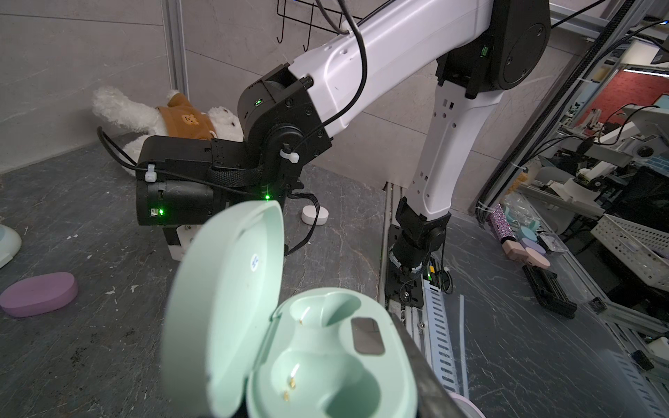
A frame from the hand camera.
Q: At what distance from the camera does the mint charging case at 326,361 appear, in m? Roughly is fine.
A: 0.06
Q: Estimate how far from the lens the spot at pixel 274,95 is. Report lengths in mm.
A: 189
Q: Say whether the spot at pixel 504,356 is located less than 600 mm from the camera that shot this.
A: Yes.
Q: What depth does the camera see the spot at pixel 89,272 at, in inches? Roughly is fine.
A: 13
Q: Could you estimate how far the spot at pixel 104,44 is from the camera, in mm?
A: 536
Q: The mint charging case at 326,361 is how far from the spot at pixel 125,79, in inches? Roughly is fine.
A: 33
